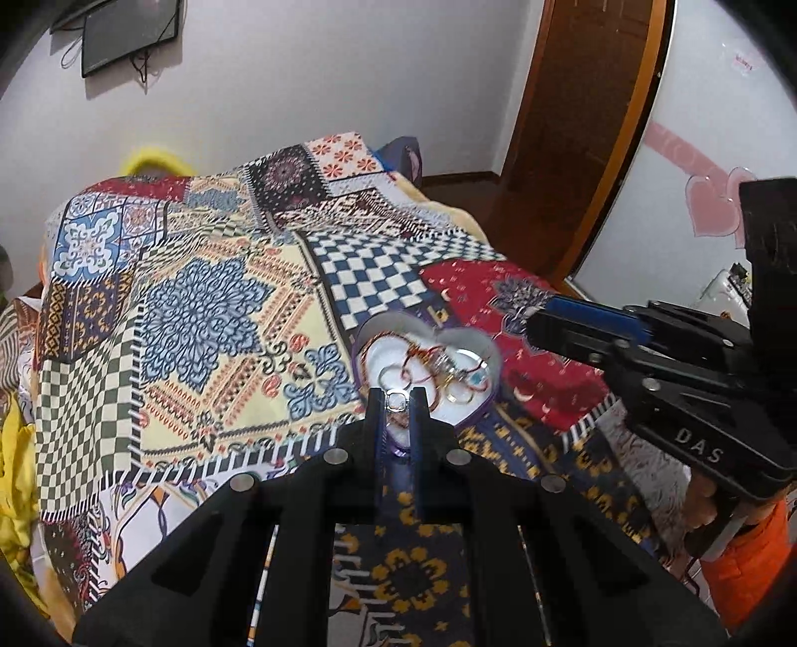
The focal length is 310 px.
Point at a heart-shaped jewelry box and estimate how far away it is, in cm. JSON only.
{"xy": [399, 353], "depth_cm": 20.7}
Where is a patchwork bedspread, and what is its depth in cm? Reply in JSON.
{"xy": [203, 313], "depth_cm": 21.3}
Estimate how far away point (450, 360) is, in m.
0.21
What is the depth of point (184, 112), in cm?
73.3
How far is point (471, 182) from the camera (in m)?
1.93
